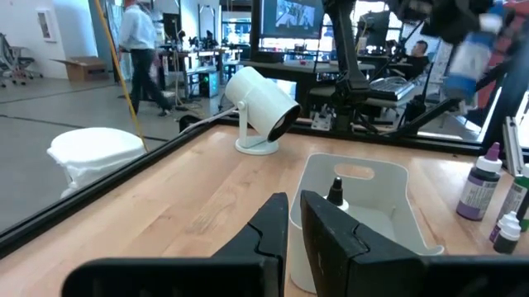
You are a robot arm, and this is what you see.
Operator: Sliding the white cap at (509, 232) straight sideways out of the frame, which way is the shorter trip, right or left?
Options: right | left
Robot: right
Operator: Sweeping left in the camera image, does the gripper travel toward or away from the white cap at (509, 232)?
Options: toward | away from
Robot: away from
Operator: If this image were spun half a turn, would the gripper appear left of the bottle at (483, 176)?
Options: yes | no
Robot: no
